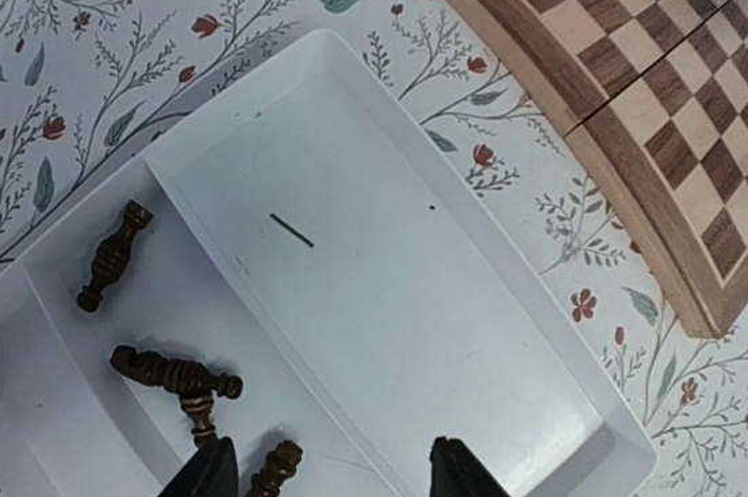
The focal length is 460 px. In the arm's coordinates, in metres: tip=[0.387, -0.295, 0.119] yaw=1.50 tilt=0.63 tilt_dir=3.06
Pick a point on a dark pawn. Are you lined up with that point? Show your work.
Dark pawn: at (110, 264)
Where the gripper would land if it went straight down: (334, 385)
Offset right in the image: about -0.105 m
Offset up in the image: about 0.054 m
Image right, in the arm's axes = (cos(yaw), sin(yaw)) = (cos(1.50), sin(1.50)) = (0.071, 0.997)
Image up, in the arm's axes = (-sin(yaw), cos(yaw)) = (-0.997, 0.071)
Move = offset right * image right + offset up * image up = -0.105 * (0.071, 0.997) + 0.054 * (-0.997, 0.071) = (-0.061, -0.101) m
Goal = tip + move = (0.387, -0.295) + (-0.061, -0.101) = (0.326, -0.396) m
Length of the move = sqrt((-0.061)^2 + (-0.101)^2) = 0.118 m
Lined up (within 0.02 m)? 0.118 >= 0.02, so no
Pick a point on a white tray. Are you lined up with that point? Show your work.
White tray: at (378, 341)
Where the gripper would land if it went straight down: (334, 385)
Offset right in the image: about 0.020 m
Offset up in the image: about 0.020 m
Image right, in the arm's axes = (cos(yaw), sin(yaw)) = (cos(1.50), sin(1.50)) = (0.071, 0.997)
Image up, in the arm's axes = (-sin(yaw), cos(yaw)) = (-0.997, 0.071)
Move = offset right * image right + offset up * image up = 0.020 * (0.071, 0.997) + 0.020 * (-0.997, 0.071) = (-0.019, 0.021) m
Goal = tip + move = (0.387, -0.295) + (-0.019, 0.021) = (0.368, -0.274) m
Length of the move = sqrt((-0.019)^2 + 0.021^2) = 0.028 m
Lined up (within 0.02 m)? 0.028 >= 0.02, so no
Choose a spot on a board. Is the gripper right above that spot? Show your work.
Board: at (648, 37)
Where the gripper would land if it went straight down: (334, 385)
Offset right in the image: about 0.186 m
Offset up in the image: about 0.182 m
Image right, in the arm's axes = (cos(yaw), sin(yaw)) = (cos(1.50), sin(1.50)) = (0.071, 0.997)
Image up, in the arm's axes = (-sin(yaw), cos(yaw)) = (-0.997, 0.071)
Move = offset right * image right + offset up * image up = 0.186 * (0.071, 0.997) + 0.182 * (-0.997, 0.071) = (-0.168, 0.198) m
Goal = tip + move = (0.387, -0.295) + (-0.168, 0.198) = (0.219, -0.097) m
Length of the move = sqrt((-0.168)^2 + 0.198^2) = 0.260 m
Lined up (within 0.02 m)? 0.260 >= 0.02, so no
